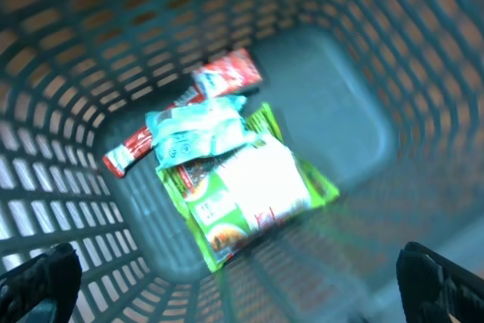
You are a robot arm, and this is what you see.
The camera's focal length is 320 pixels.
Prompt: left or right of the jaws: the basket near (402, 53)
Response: right

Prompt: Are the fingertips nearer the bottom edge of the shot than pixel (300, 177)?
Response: yes

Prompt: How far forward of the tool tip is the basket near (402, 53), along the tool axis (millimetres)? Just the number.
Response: 295

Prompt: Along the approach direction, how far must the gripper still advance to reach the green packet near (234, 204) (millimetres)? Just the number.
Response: 185

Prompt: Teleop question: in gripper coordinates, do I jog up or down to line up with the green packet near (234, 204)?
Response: down

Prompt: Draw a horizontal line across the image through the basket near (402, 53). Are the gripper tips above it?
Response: no

